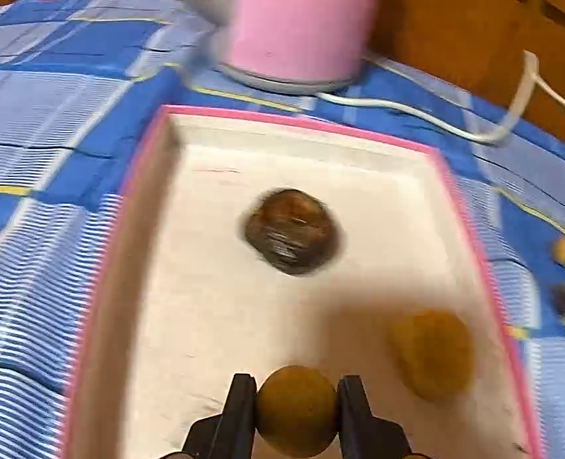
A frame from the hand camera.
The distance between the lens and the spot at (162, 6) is 46.3 cm.
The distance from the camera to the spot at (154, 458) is 13.5 cm.
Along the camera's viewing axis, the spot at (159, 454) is 13.6 cm out.
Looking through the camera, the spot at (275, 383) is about 10.8 cm away.
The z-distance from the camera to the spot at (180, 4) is 47.1 cm.
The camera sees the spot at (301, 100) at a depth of 34.2 cm.
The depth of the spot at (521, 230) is 28.9 cm.
